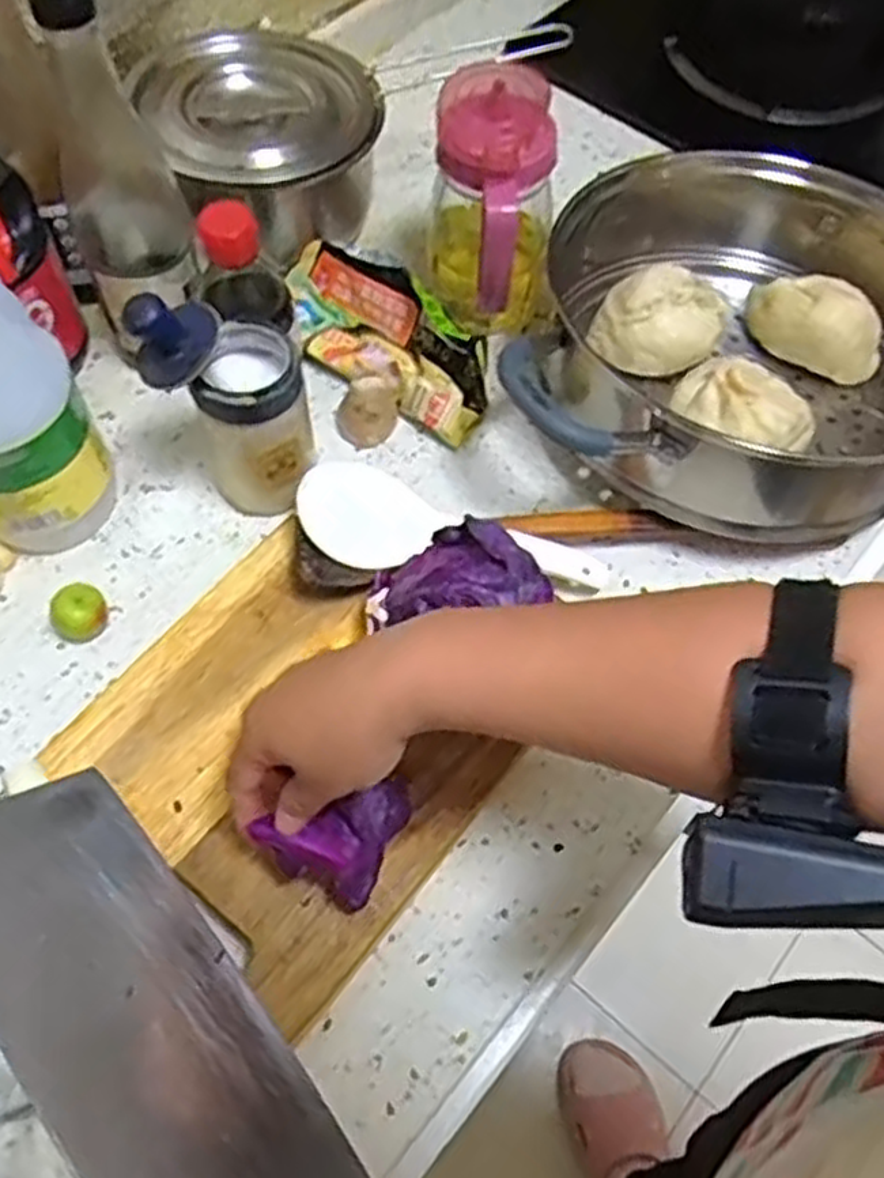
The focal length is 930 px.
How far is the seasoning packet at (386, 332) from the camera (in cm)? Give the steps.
Endpoints: (288, 273), (486, 398)
Physical size ~ 16.3 cm
Size in the image = sqrt((486 - 288)**2 + (398 - 273)**2) = 234 px
Depth = focal length * physical size / size in the image = 930 * 16.3 / 234 = 64.8 cm
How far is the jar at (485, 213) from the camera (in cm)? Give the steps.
Endpoints: (501, 62), (485, 333)
Physical size ~ 18.2 cm
Size in the image = sqrt((501 - 485)**2 + (333 - 62)**2) = 271 px
Depth = focal length * physical size / size in the image = 930 * 18.2 / 271 = 62.5 cm
